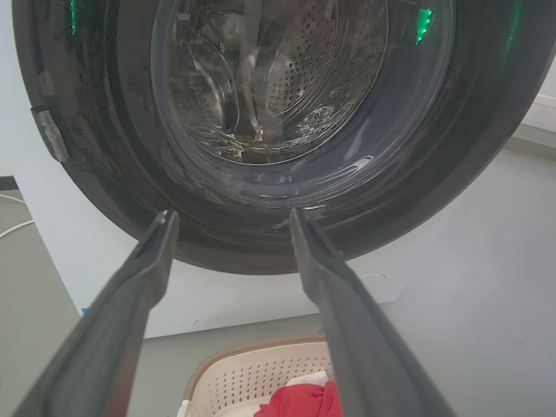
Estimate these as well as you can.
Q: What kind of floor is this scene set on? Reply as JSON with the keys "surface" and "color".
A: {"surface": "smooth floor", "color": "grey"}
Q: What is the depth value of the surface at (34, 168) (inches)? Digits only.
A: 10.5
Q: What's the straight distance from the crumpled red garment near (303, 402) over to the surface at (10, 396) (inches)? Digits only.
A: 19.8
Q: Tell me: the surface at (509, 397) or the surface at (171, 88), which is nearer the camera?
A: surface at (171, 88)
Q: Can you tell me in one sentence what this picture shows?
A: A two-fingered gripper is in front of a white front-loading washing machine with a dark round door, and a pale perforated basket holding red fabric sits below it.
Q: Compare the depth of the crumpled red garment near (303, 402) and the surface at (500, 244); which is closer to the camera?
A: crumpled red garment near (303, 402)
